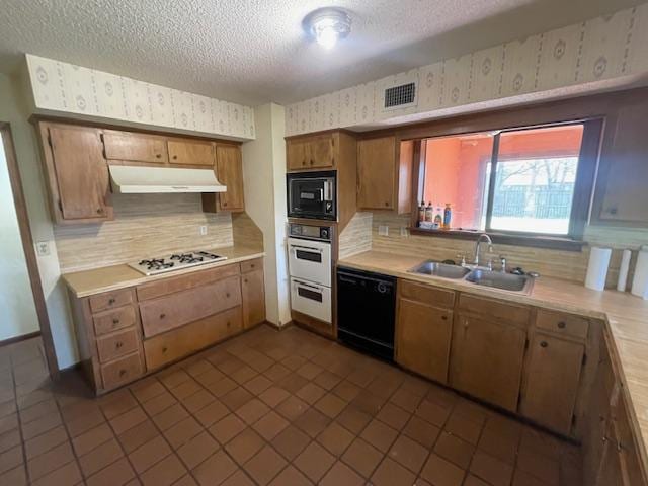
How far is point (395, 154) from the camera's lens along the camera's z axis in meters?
2.61

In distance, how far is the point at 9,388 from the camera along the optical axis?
236cm

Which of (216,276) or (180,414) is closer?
(180,414)

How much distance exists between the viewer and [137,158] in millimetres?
2527

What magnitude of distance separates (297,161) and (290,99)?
1.91 feet

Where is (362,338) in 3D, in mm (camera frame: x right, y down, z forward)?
(378, 929, 2773)

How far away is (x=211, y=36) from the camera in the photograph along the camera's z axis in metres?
1.65

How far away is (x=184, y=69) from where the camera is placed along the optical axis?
6.82ft

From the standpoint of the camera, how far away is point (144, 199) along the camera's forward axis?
287cm

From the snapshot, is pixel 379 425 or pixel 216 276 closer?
pixel 379 425

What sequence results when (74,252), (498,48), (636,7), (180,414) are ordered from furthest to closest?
(74,252), (180,414), (498,48), (636,7)

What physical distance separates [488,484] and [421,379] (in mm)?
883

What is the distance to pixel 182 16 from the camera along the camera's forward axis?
4.77 ft

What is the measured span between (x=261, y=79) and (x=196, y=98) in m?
0.78

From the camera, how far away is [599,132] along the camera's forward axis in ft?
6.40

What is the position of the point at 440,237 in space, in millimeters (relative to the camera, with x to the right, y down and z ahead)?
(1126, -54, 2752)

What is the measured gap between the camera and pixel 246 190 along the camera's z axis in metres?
3.32

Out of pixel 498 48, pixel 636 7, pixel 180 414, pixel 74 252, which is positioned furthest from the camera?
pixel 74 252

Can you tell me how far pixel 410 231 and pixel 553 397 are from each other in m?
1.67

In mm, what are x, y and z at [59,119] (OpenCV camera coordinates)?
(-1973, -917, 2129)

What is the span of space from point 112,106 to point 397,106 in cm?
218

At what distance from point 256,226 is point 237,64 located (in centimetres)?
169

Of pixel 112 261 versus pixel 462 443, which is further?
pixel 112 261
